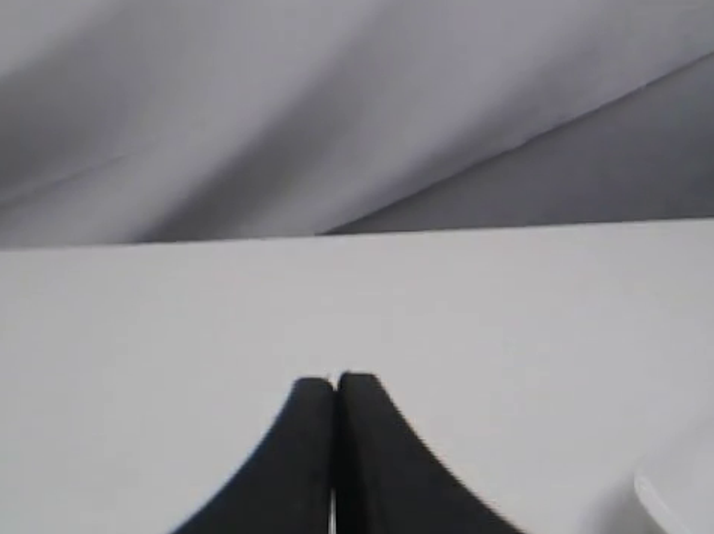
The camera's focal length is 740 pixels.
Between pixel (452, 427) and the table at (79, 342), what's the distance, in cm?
19.5 cm
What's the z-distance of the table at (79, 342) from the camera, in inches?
14.8 in
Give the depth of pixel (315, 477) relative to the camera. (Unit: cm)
8.4 cm
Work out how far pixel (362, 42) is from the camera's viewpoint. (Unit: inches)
19.4 in
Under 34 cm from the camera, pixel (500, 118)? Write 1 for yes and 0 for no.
0
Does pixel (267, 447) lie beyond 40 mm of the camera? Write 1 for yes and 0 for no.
1
